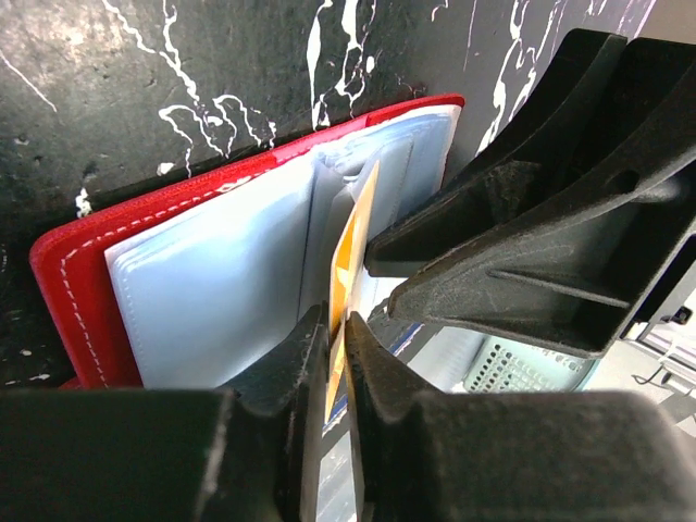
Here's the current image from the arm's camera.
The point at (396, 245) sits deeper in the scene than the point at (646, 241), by 0.03 m.
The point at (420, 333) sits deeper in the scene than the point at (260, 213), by 0.24 m.
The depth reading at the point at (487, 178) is 0.16 m.
